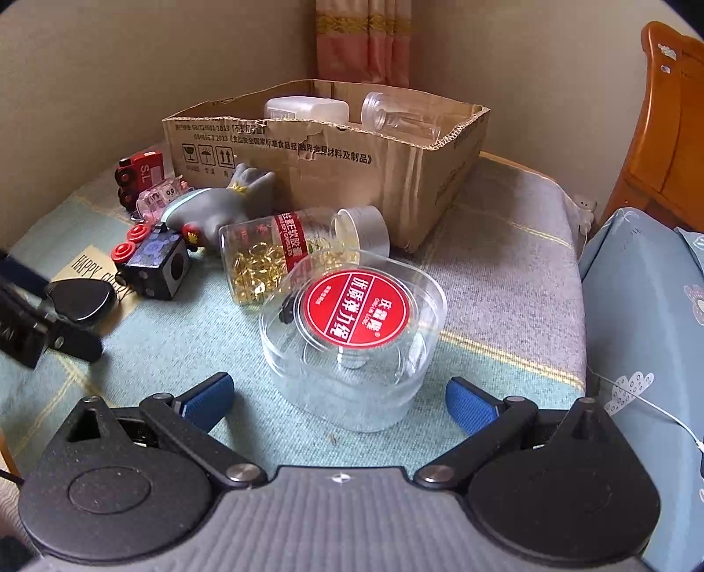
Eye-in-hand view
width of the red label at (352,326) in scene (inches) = 1.8
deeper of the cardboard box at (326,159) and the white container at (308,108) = white container
